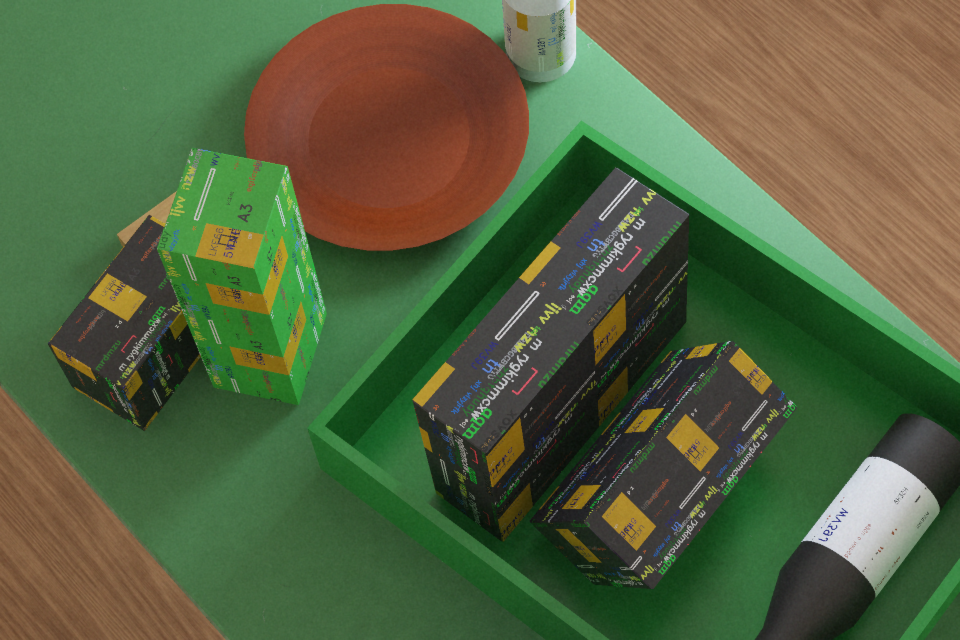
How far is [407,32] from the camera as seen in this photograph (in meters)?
1.596

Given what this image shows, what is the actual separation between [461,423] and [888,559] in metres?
0.300

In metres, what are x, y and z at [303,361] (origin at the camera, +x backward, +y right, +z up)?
(-1.470, -0.125, -0.029)

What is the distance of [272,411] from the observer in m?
1.483

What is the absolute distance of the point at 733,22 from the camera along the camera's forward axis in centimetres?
243.0

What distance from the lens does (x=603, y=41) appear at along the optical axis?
2.428m

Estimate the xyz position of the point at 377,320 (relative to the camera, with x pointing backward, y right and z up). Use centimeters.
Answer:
(-150.9, -7.4, 0.0)

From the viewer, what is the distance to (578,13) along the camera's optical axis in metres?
2.446

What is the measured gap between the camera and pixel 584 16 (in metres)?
2.444

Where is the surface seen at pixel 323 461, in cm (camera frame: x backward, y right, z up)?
(-143.8, -10.8, -9.8)

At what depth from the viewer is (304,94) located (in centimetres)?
158.4

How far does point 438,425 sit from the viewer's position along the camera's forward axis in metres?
1.310

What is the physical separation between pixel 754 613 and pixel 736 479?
10.4 cm

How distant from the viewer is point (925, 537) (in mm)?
1416

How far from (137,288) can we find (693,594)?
1.431ft

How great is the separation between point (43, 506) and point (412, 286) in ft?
2.746

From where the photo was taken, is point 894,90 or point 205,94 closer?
point 205,94

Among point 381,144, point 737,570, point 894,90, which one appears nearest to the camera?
point 737,570

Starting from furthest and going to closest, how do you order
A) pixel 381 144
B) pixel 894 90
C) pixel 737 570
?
pixel 894 90 > pixel 381 144 > pixel 737 570

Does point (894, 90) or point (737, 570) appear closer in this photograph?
point (737, 570)

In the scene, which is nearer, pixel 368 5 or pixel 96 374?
pixel 96 374

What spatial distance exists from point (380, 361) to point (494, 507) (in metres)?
0.130

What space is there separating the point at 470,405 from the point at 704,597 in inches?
9.08
